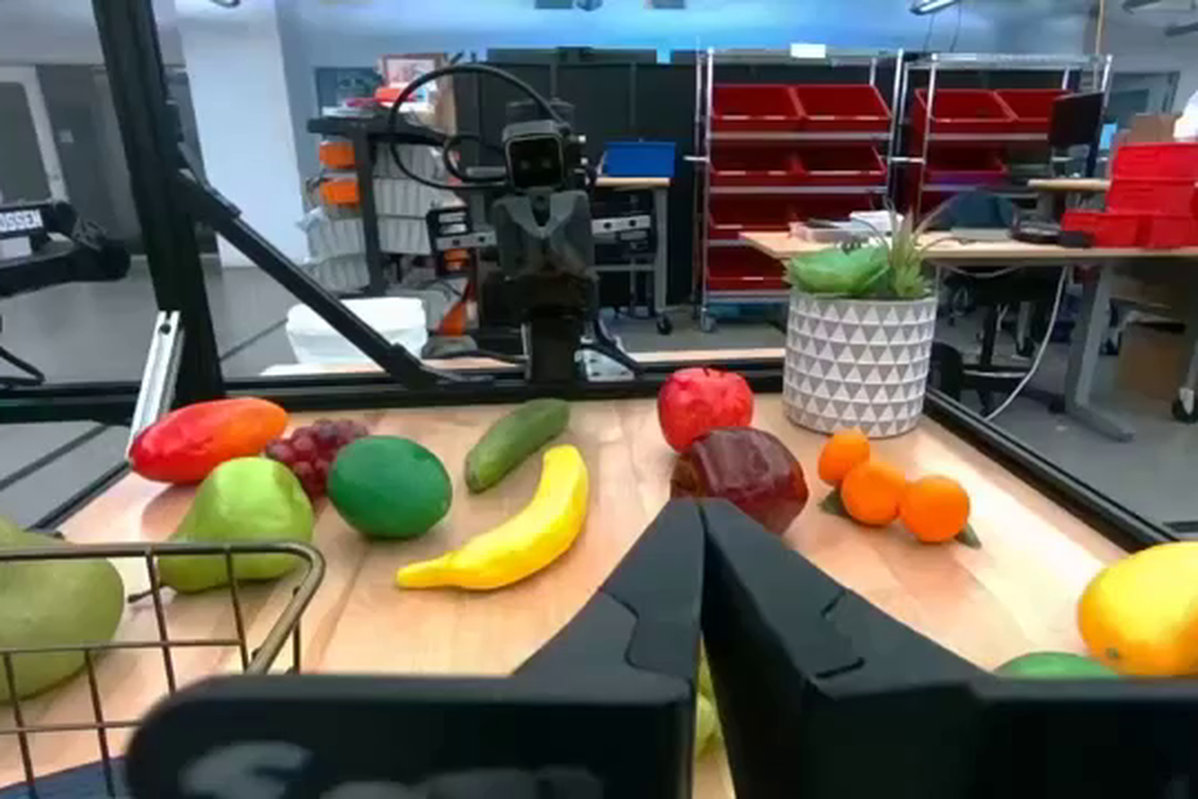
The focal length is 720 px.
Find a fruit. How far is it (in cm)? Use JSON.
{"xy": [1176, 600], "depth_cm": 33.4}
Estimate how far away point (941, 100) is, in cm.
446.6
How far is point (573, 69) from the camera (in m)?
4.438
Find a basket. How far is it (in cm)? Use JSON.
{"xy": [67, 729], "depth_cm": 29.2}
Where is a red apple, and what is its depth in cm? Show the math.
Location: (706, 398)
Edge pixels: (660, 418), (746, 385)
Size in pixels = √((746 - 660)² + (418 - 385)²) = 92 px
True size ≈ 7.6 cm
Depth = focal length × true size / size in pixels = 720 × 7.6 / 92 = 59.5 cm
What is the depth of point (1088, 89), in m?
4.596
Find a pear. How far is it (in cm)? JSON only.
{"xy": [249, 509], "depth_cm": 41.2}
